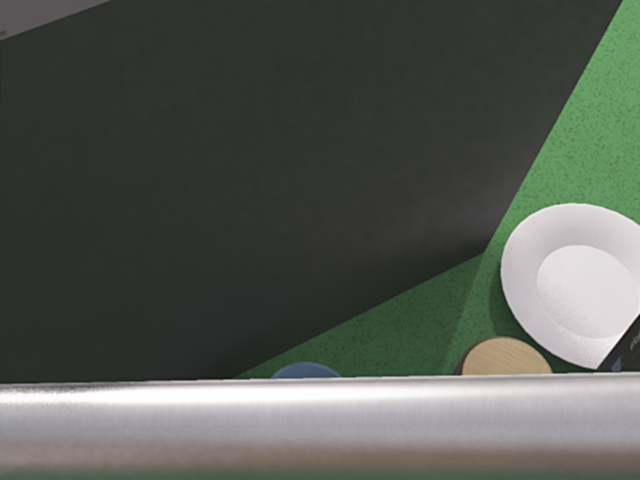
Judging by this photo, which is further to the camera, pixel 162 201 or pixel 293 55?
pixel 162 201

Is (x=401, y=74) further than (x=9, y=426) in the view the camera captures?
Yes

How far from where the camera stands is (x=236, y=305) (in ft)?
3.57

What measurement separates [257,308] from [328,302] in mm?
97

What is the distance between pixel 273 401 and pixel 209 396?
0.091 ft

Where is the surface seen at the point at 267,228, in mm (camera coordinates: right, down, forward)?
(-36, -8, 1006)

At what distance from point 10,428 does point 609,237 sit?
83.4 cm

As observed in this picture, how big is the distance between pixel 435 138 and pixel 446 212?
14.9 centimetres

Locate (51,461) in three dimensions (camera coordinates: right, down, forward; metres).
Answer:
(-0.111, 0.091, 0.613)

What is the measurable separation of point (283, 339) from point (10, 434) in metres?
0.60

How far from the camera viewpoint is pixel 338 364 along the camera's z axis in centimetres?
124.2

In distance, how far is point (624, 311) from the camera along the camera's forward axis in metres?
1.32

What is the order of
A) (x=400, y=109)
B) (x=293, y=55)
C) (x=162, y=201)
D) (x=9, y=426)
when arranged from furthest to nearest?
(x=400, y=109), (x=162, y=201), (x=293, y=55), (x=9, y=426)

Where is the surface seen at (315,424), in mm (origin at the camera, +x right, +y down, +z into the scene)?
(-2, 73, 589)

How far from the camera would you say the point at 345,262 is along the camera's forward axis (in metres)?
1.15

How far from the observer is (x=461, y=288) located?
130.3cm

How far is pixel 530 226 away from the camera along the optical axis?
133.2cm

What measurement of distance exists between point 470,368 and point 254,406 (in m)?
0.64

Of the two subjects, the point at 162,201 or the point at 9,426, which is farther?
the point at 162,201

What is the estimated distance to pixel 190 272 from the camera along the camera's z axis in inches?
39.07

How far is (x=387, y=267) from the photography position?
1211 millimetres

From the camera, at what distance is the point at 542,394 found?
0.58 m

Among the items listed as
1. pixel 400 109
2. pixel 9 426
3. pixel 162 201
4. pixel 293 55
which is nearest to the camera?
pixel 9 426
